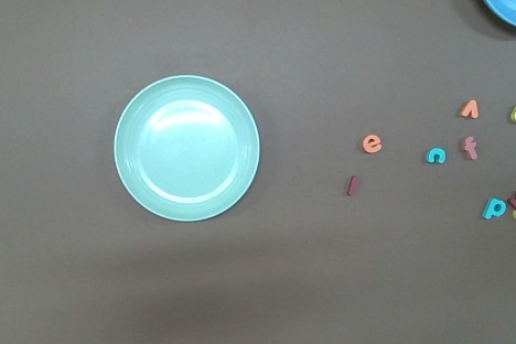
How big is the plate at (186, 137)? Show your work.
Physical size ≈ 19.8 cm
Opposite edges: (154, 83), (219, 213)
Apparent size = sqrt((219 - 154)^2 + (213 - 83)^2) = 145 px
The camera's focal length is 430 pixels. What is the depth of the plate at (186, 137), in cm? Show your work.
Depth = focal length * physical size / apparent size = 430 * 19.8 / 145 = 58.7 cm
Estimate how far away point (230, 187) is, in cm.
59.9
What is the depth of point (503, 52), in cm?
59.6
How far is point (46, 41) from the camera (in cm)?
58.5
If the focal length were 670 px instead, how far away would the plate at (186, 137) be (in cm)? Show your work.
Depth = focal length * physical size / apparent size = 670 * 19.8 / 145 = 91.5 cm
